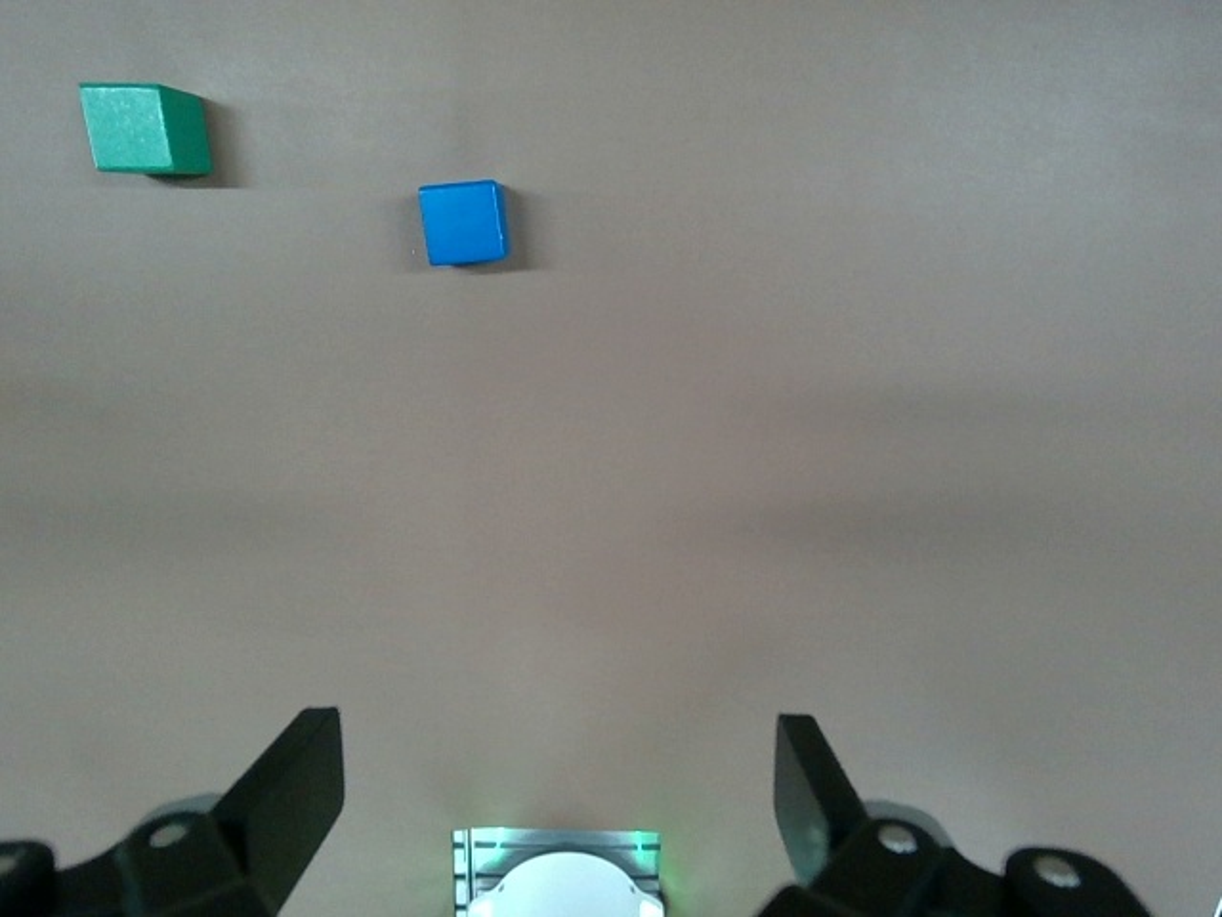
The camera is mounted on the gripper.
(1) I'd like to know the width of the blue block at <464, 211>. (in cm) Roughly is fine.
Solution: About 5 cm, judging by the image.
